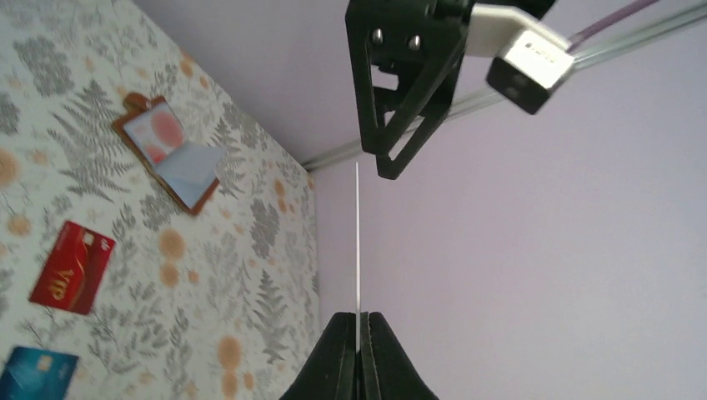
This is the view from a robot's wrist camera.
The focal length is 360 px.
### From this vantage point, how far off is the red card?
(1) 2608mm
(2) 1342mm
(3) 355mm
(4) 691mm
3

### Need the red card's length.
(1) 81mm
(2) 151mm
1

